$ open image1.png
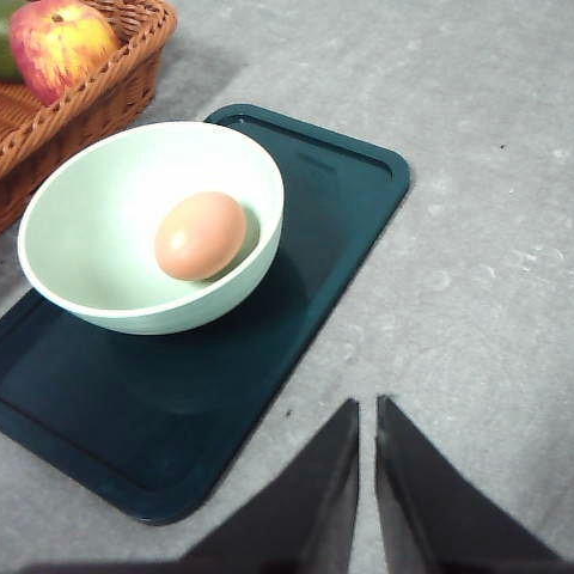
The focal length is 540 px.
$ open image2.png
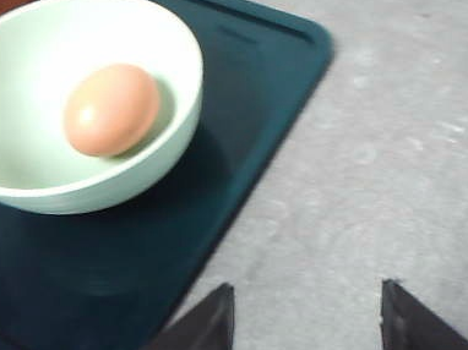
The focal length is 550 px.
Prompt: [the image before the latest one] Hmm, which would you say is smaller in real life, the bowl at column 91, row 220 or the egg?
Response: egg

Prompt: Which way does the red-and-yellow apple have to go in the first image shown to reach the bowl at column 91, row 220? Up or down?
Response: down

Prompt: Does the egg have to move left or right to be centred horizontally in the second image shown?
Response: right

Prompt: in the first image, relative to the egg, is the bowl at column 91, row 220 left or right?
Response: left

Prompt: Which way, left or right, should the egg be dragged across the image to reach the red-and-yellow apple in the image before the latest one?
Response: left

